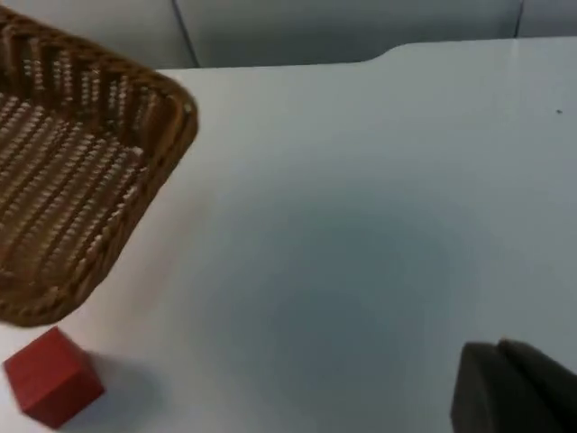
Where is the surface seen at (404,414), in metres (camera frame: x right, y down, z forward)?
(0.087, 0.135, 0.410)

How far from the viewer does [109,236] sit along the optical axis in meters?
0.363

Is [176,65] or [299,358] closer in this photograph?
[299,358]

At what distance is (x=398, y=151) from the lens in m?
0.554

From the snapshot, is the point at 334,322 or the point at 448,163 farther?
the point at 448,163

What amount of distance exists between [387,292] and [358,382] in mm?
81

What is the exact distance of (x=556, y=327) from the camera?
0.429 m

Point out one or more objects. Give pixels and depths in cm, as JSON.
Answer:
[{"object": "cube", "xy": [53, 377], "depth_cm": 41.3}]

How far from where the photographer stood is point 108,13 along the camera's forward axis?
0.727 meters

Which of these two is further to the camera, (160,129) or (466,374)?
(160,129)

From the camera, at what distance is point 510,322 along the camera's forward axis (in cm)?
43.7

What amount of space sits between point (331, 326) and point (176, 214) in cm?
20.1

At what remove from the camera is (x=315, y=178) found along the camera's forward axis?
1.811 ft

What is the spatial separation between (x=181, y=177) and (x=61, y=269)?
206 millimetres

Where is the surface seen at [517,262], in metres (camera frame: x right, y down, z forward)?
(0.193, 0.025, 0.466)

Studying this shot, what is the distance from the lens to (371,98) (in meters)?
0.603

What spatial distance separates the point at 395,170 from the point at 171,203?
228 millimetres

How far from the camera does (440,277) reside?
468mm
